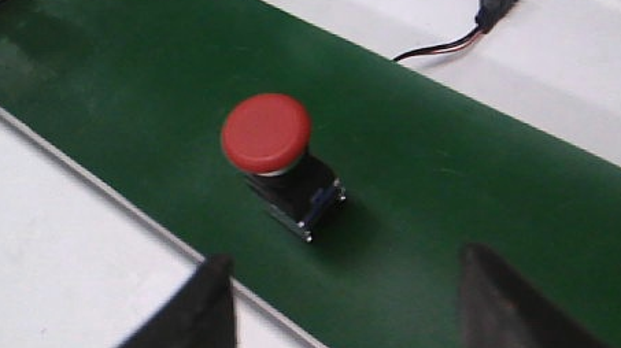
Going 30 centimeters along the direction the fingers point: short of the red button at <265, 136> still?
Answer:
no
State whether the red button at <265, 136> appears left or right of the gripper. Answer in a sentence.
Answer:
With respect to the fingers, the red button at <265, 136> is located on the left.
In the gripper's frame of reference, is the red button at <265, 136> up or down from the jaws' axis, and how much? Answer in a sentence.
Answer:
The up/down offset of the red button at <265, 136> from the tool axis, in the end effector's frame, is 3.1 centimeters down.
